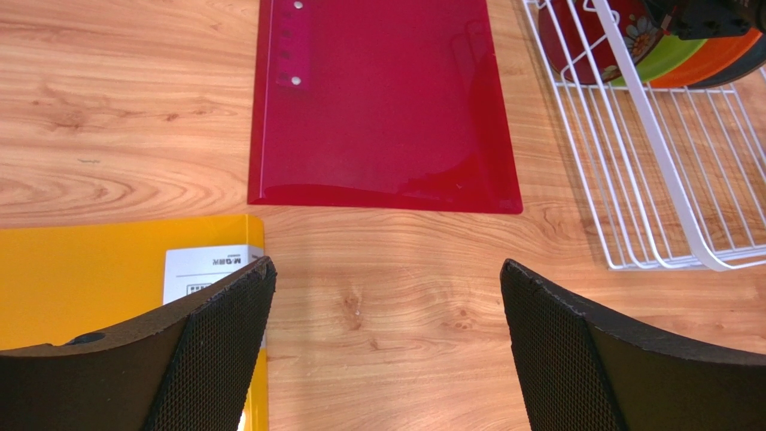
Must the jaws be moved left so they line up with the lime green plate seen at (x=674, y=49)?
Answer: No.
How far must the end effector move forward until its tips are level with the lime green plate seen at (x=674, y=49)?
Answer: 26.9 centimetres.
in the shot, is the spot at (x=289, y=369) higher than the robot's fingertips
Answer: No.
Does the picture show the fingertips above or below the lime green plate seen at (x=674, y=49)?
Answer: Below.
